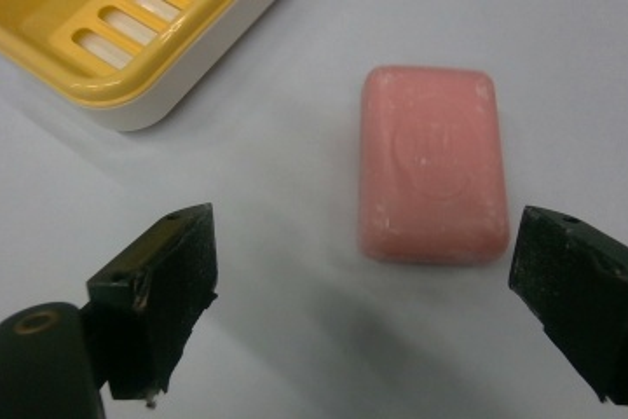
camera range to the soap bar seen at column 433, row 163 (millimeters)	139
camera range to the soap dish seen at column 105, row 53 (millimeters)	177
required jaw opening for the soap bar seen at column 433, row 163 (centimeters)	5.4
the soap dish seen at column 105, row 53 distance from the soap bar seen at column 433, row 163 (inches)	6.2
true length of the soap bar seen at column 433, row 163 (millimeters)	78
